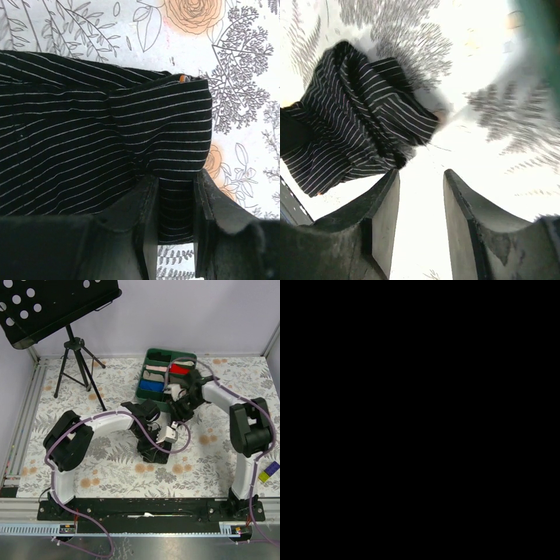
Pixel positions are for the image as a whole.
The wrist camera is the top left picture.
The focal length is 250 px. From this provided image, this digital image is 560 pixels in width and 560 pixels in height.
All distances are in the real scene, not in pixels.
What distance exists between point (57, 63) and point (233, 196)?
0.496 ft

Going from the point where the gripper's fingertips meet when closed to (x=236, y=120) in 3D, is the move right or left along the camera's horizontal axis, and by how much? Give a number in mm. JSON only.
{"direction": "right", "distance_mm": 46}

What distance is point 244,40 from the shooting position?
161mm

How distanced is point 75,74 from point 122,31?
0.124ft

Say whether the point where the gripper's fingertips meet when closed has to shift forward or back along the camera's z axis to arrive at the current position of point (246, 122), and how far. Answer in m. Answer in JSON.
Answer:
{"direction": "forward", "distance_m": 0.029}

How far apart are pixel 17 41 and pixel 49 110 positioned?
0.04 meters

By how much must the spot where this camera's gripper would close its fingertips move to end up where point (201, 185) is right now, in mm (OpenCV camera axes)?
(3, -1, -42)

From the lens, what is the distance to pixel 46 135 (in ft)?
0.46

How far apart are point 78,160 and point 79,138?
0.01 m

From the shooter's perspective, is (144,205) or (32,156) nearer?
(144,205)

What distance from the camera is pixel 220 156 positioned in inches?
7.02

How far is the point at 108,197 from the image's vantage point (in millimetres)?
154

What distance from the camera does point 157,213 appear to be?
0.08 metres

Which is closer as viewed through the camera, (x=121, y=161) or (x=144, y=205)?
(x=144, y=205)

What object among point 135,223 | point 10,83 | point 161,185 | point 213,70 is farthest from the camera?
point 213,70

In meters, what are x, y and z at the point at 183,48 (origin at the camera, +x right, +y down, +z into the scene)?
(0.028, -0.058, 0.156)

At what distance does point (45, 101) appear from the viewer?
0.455 feet

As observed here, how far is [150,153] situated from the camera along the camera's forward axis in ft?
0.43

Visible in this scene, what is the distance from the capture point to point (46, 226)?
35mm

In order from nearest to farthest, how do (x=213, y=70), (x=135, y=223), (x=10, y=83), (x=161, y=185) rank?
(x=135, y=223), (x=161, y=185), (x=10, y=83), (x=213, y=70)

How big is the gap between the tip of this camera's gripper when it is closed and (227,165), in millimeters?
54

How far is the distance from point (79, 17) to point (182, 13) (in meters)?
0.06

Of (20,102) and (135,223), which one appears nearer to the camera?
(135,223)

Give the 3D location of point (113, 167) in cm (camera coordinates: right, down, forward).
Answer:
(-1.5, 1.6, 15.1)

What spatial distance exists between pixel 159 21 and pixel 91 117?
0.07 meters

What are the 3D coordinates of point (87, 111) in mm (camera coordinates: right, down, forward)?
(-28, -15, 142)

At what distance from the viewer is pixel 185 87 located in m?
0.12
